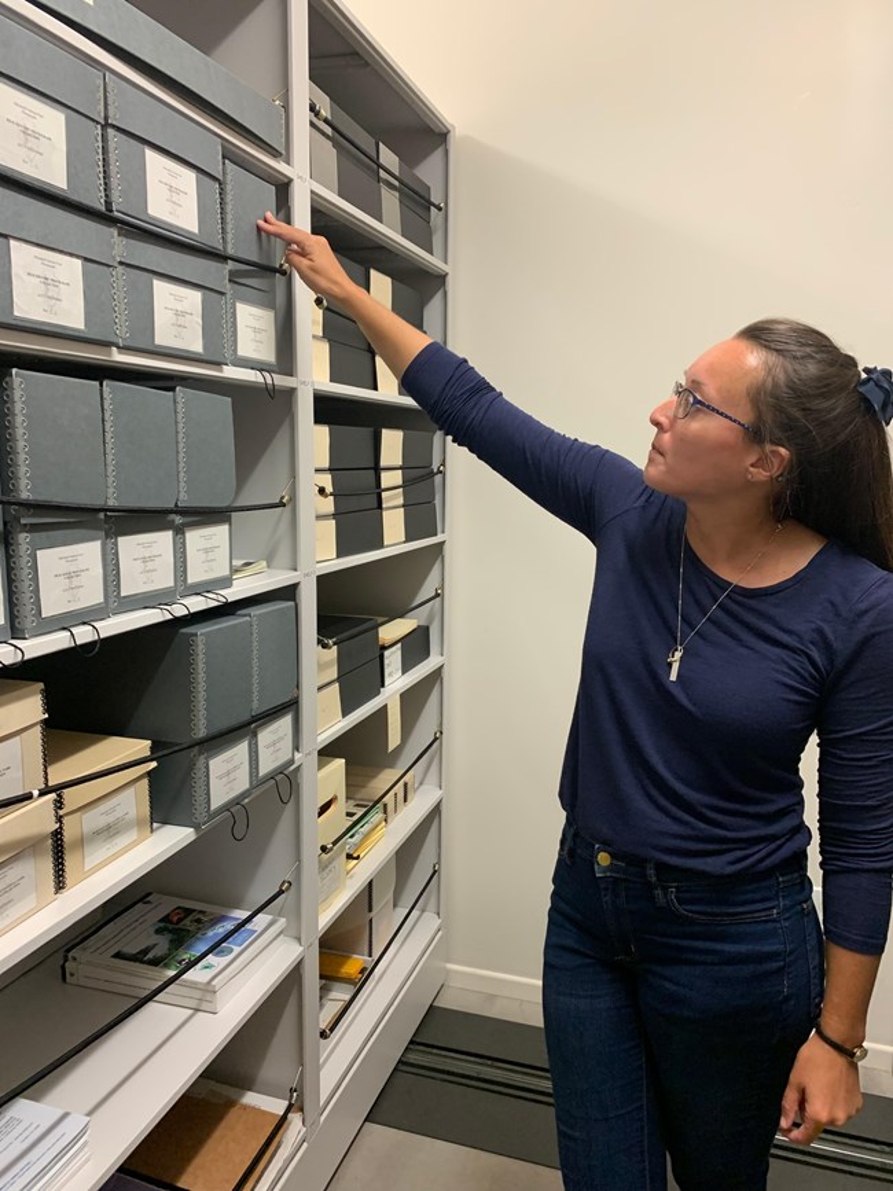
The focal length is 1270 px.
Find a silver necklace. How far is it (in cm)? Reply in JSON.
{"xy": [709, 613], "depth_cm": 145.7}
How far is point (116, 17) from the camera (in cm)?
136.6
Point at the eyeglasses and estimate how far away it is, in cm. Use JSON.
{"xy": [694, 400], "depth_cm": 144.8}
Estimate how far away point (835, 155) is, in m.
2.146
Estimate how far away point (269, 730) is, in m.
1.752
